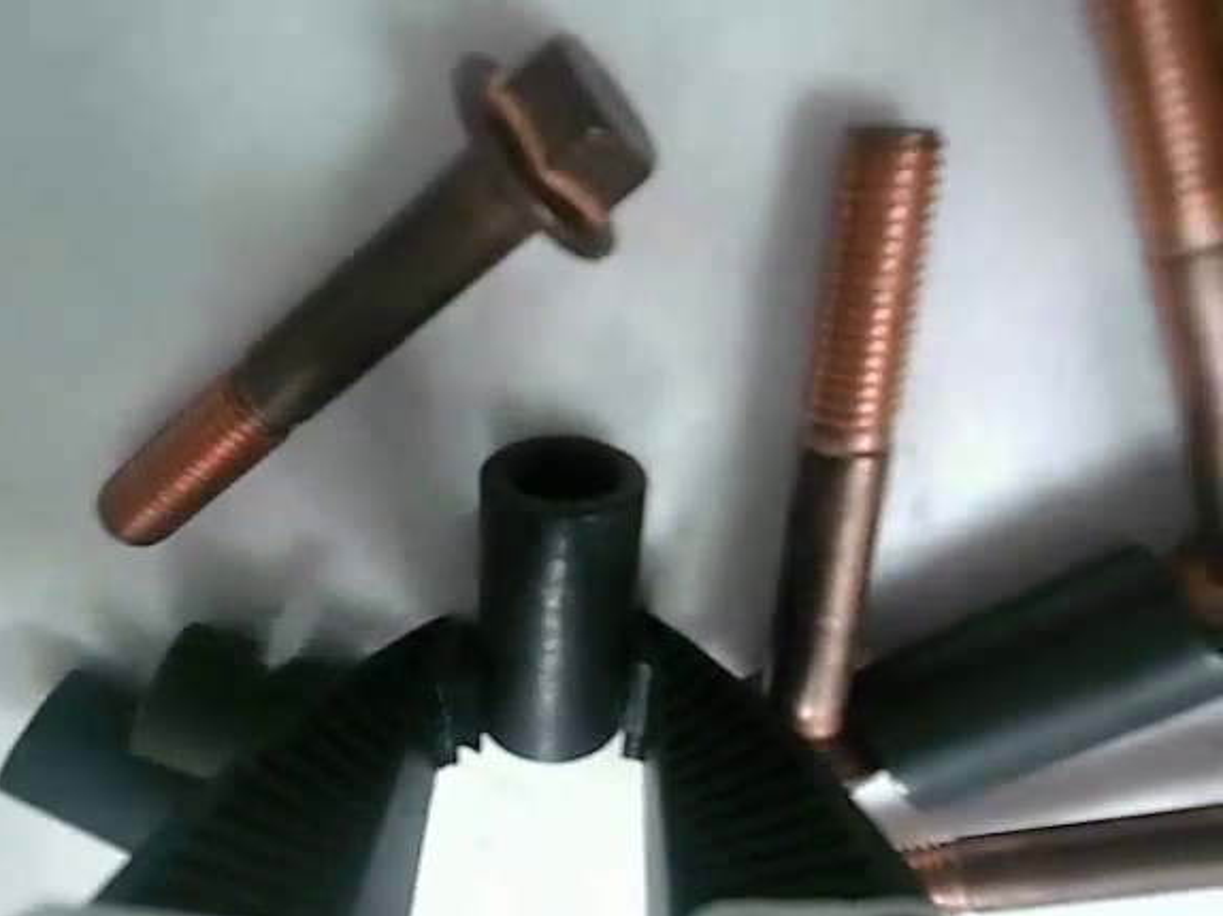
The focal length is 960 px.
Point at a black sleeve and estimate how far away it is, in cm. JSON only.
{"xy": [563, 586], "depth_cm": 10.6}
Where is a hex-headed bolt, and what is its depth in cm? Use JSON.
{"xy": [382, 288], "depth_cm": 9.9}
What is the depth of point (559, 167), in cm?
8.9
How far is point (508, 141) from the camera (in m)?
0.090
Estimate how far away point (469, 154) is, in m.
0.095
